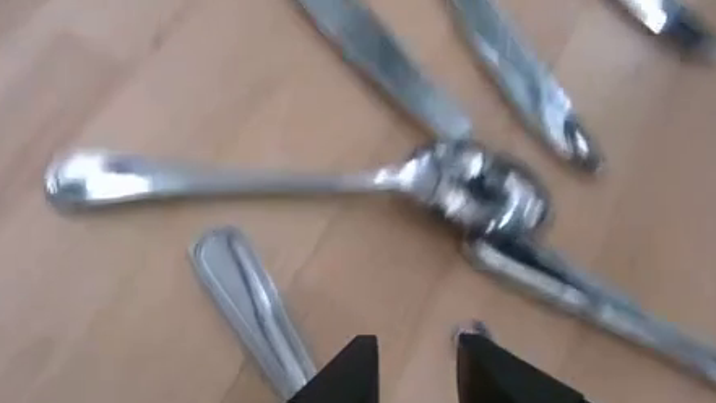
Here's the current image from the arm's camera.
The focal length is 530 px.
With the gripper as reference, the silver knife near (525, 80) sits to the right.
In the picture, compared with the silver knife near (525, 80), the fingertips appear lower.
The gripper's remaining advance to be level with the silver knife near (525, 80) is 13.5 cm.
